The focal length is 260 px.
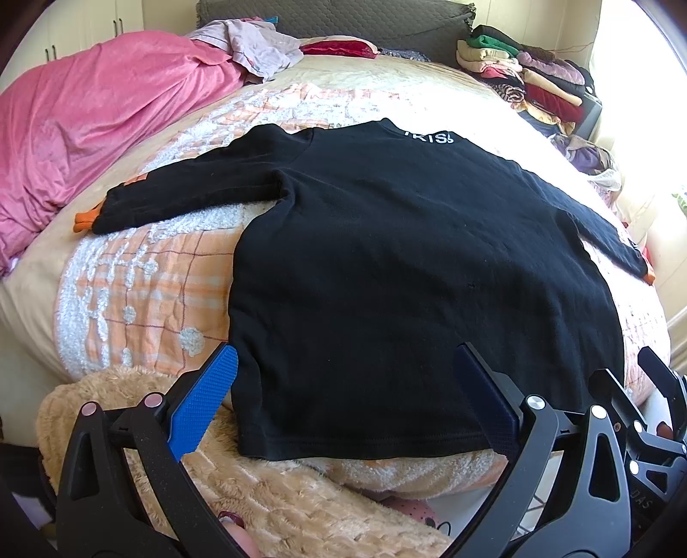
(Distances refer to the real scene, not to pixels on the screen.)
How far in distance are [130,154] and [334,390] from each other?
0.597 m

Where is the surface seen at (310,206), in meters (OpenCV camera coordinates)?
(-0.030, -0.062, 0.240)

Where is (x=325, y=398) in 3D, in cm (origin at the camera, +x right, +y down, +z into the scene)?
(-1.2, 8.6, 16.7)

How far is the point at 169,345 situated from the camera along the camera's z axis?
7.01 inches

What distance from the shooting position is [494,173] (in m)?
0.348

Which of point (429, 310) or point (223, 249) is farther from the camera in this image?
point (223, 249)

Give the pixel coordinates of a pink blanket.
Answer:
(95, 128)

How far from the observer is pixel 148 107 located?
37.1cm

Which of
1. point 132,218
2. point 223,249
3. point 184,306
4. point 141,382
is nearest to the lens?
point 141,382

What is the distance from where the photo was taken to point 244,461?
0.419ft

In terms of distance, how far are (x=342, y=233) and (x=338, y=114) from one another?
1.216 feet

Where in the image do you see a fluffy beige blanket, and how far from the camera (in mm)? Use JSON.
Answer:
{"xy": [266, 493], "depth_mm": 114}

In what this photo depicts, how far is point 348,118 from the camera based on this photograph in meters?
0.440

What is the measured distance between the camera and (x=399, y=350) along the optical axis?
182 mm

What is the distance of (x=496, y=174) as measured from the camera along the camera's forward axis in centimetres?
34.6

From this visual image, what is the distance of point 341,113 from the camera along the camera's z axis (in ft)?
1.493

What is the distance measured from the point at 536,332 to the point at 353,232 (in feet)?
0.619

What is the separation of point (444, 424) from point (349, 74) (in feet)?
3.361

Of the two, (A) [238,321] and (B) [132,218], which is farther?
(B) [132,218]
